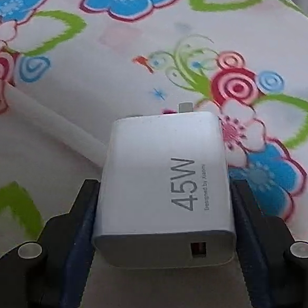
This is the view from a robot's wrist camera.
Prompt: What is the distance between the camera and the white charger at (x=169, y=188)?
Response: 102 millimetres

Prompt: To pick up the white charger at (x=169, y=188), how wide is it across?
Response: 43 millimetres

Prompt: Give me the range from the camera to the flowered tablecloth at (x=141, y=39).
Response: 213 millimetres

